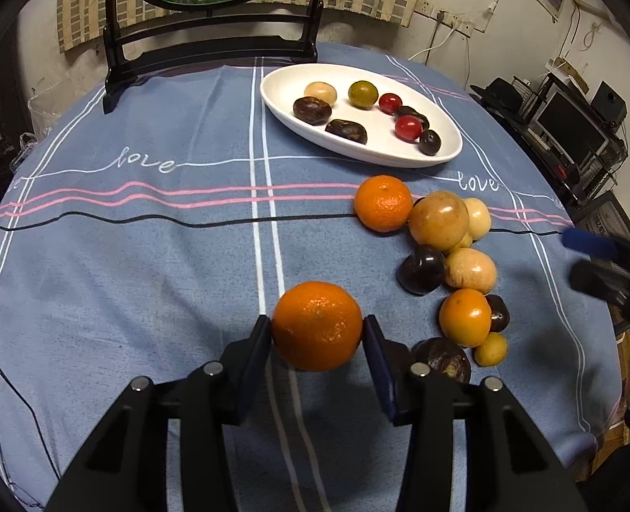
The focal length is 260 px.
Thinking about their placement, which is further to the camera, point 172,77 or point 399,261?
point 172,77

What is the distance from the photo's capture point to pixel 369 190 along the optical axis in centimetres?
17.9

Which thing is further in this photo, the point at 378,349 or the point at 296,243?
the point at 296,243

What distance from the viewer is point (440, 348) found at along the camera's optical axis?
13.4 cm

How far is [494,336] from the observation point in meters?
0.143

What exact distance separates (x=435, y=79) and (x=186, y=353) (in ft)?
2.206

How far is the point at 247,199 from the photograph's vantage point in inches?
7.51

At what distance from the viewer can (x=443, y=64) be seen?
86.2cm

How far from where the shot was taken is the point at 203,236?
0.168 meters

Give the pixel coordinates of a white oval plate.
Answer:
(399, 156)

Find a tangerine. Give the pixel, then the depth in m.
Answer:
(317,326), 0.102 m

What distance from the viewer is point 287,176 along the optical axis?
210 mm

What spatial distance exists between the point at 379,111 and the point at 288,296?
12.01 inches

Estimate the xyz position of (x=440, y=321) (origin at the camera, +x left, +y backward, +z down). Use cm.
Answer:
(-8.6, -15.5, 4.5)

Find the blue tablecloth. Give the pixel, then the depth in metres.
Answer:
[150,262], 0.147 metres

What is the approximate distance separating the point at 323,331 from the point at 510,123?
1.240 metres

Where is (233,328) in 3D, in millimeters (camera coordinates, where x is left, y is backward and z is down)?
(48, -142, 43)

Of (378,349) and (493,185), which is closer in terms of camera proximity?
(378,349)

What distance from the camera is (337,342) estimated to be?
0.334ft

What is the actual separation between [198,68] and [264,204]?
36.0 centimetres
